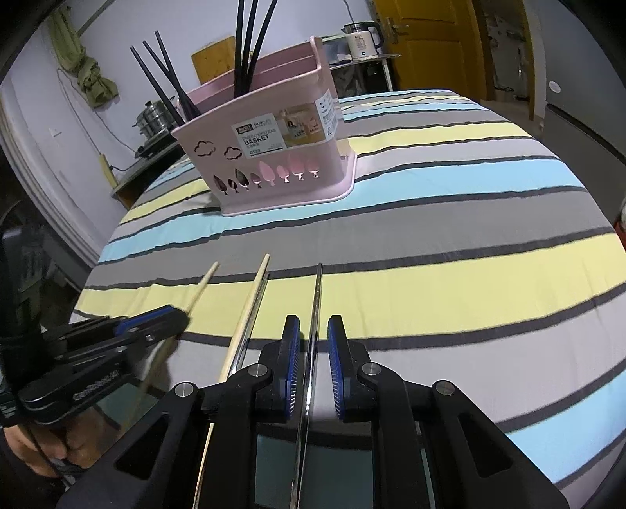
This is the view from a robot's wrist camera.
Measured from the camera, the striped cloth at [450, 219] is 0.146 meters away.
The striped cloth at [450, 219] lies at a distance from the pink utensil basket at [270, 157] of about 0.147 meters.
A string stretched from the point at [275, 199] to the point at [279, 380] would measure 0.175 meters.
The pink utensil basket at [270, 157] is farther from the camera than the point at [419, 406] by 0.119 meters.
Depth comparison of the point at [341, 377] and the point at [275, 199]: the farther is the point at [275, 199].
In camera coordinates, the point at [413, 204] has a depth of 0.167 meters.
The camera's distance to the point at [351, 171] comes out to 0.213 meters.
